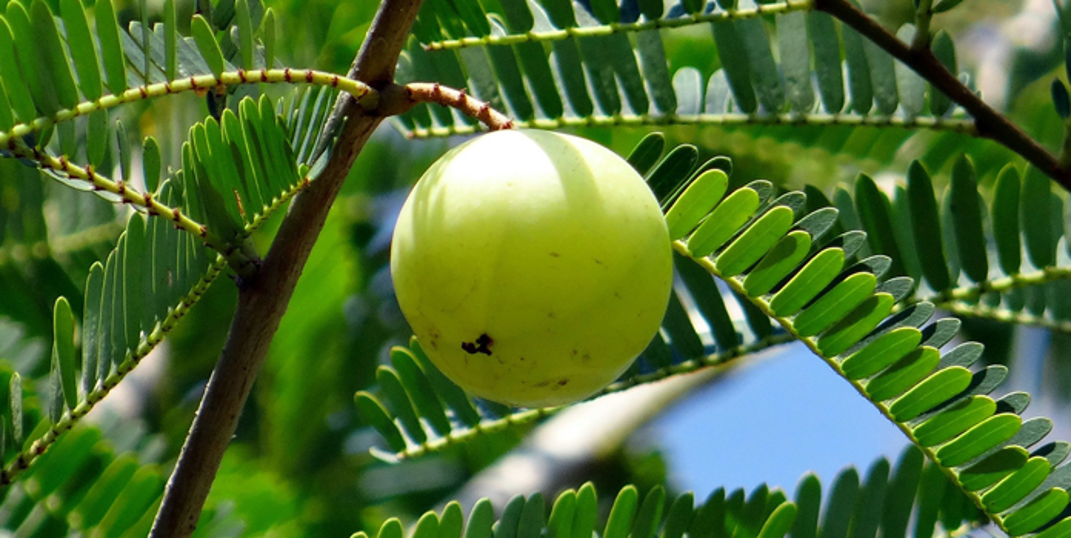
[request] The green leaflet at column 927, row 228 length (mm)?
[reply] 18 millimeters
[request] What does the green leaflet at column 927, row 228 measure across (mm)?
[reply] 4 millimeters
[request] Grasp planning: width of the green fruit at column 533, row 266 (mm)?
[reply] 28 millimeters
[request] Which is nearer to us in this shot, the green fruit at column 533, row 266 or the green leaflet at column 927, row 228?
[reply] the green fruit
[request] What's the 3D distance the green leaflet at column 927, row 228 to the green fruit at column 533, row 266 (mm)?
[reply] 81 millimeters
